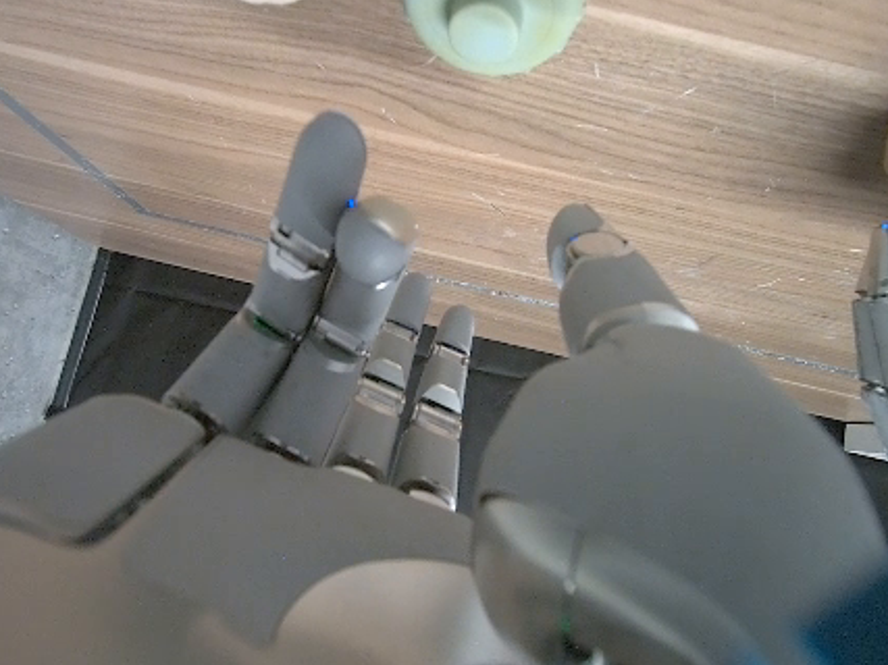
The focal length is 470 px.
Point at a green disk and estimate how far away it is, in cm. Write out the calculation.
Position in the image: (495, 9)
Opposite edges: (410, 21), (579, 21)
Span in the image = 579 − 410 = 169 px
Actual span ≈ 5.8 cm
Depth = focal length × actual span ÷ span in the image = 470 × 5.8 ÷ 169 = 16.1 cm
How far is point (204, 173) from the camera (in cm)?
39.5
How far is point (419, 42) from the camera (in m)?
0.205
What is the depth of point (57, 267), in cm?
73.1
